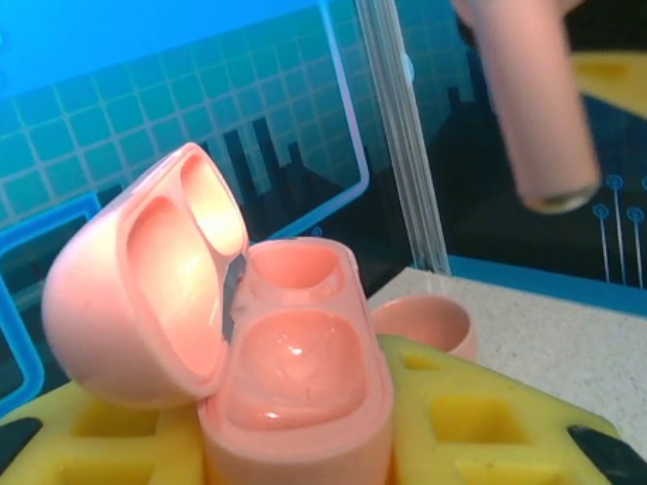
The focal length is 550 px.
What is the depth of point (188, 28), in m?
0.588
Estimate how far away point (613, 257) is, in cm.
65.6
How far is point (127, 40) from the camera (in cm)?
54.5
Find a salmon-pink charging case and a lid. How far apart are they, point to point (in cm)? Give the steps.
Salmon-pink charging case: at (293, 396), depth ≈ 6.2 cm
Lid: at (134, 286), depth ≈ 5.2 cm
Difference across the image ≈ 2.1 cm
Depth difference = 6.2 - 5.2 = 1.0 cm
Total distance = sqrt(difference across the image^2 + depth difference^2) = sqrt(2.1^2 + 1.0^2) = 2.3 cm
